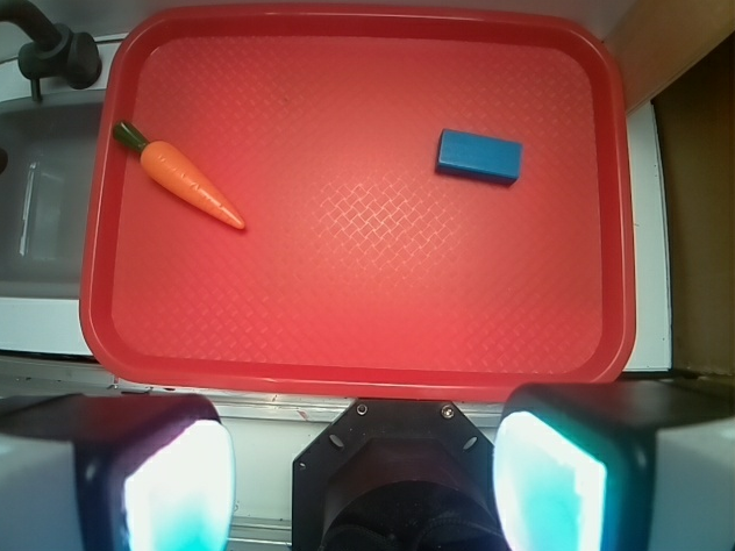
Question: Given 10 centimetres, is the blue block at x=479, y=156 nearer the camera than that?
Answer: No.

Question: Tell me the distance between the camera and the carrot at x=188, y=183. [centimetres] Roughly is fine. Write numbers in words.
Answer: Twenty-eight centimetres.

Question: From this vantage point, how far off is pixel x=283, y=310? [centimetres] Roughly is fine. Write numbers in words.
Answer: Twenty-nine centimetres.

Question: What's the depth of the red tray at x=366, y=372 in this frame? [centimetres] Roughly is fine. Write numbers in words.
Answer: Twenty-eight centimetres.

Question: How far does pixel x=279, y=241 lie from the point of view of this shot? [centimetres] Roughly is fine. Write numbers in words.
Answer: Twenty-nine centimetres.

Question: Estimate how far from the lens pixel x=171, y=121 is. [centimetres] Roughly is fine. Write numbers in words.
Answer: Thirty centimetres.

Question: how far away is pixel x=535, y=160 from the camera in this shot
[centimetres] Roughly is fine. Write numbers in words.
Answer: Thirty-one centimetres.

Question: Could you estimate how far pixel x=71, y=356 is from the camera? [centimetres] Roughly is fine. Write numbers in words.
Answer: Twenty-nine centimetres.

